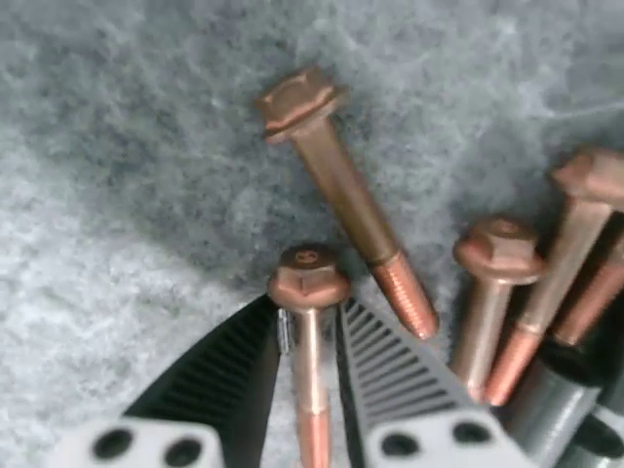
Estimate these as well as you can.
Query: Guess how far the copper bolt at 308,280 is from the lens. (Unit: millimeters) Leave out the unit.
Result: 96
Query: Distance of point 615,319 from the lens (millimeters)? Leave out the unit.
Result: 107
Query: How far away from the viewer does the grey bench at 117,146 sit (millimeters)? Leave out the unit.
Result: 94
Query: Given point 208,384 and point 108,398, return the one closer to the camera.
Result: point 208,384
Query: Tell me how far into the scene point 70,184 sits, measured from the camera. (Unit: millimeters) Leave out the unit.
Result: 99
